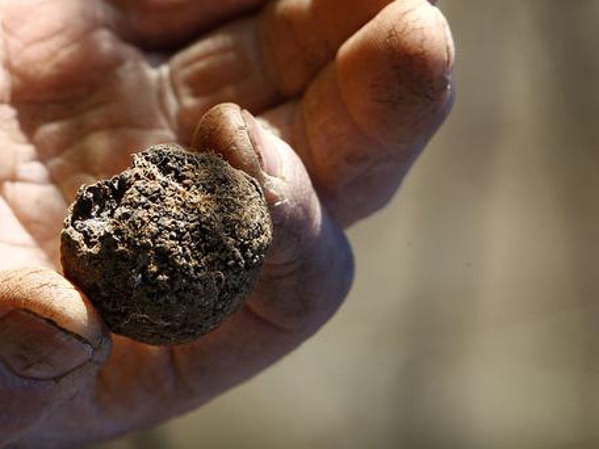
Is the truffle located at <167, 244> farther from the camera than point <339, 116>?

no

Please give distance of point <339, 116> from the truffle located at <167, 244>.

Close to 64 mm.

How far does the camera sit from point <17, 251>?

Estimated at 251 mm.

What's the camera depth reading for point <70, 138>?

I'd estimate 269 mm.

Range to point <143, 80>?

Looks like 272 mm.

distance point <143, 80> and point <17, 251>

Roughly 48 mm.

